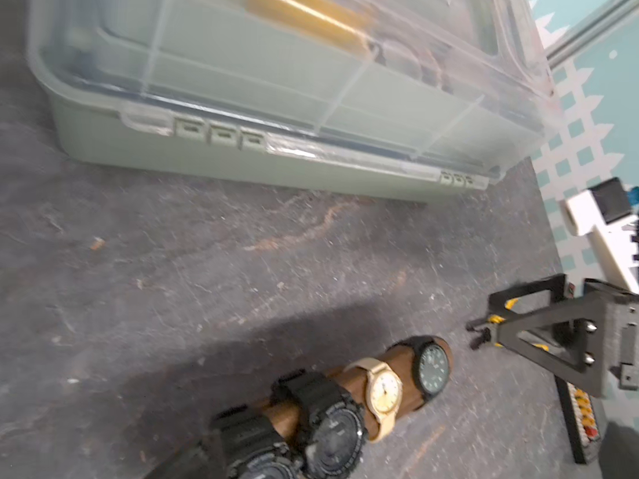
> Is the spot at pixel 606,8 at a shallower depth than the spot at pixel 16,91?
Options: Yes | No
No
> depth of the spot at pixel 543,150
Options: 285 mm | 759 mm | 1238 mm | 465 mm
759 mm
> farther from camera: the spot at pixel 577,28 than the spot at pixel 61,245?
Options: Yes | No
Yes
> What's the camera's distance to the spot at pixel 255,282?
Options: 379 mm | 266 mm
379 mm
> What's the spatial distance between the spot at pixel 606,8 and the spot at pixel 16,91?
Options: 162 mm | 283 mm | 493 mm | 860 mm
860 mm
